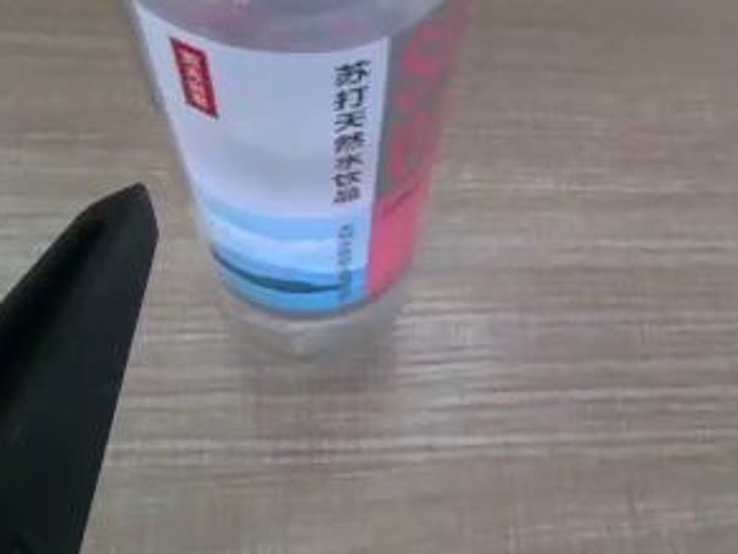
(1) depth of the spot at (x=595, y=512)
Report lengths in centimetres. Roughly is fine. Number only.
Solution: 23
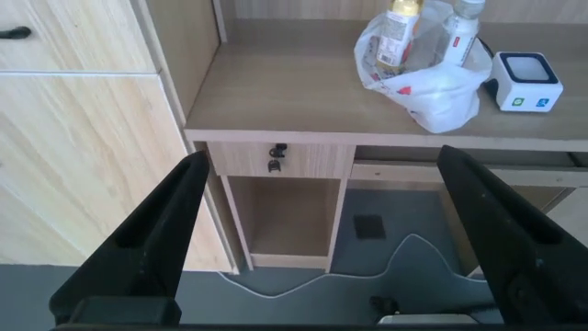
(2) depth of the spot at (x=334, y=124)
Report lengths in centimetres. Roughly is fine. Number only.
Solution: 53
